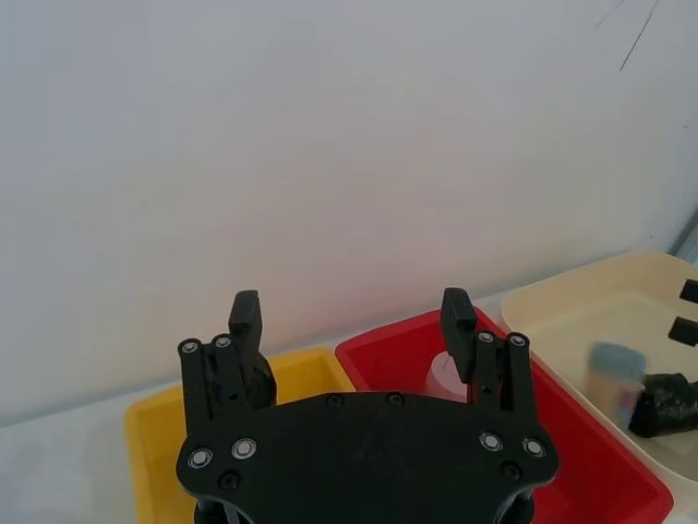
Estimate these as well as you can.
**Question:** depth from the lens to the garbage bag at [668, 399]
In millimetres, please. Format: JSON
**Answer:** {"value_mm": 427}

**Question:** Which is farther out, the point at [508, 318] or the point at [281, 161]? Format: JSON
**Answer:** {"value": "point at [508, 318]"}

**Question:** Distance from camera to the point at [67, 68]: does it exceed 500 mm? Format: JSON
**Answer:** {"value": false}

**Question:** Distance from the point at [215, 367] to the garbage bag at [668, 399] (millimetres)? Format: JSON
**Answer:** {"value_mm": 472}

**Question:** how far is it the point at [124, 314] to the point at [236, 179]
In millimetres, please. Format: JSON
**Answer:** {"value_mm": 157}

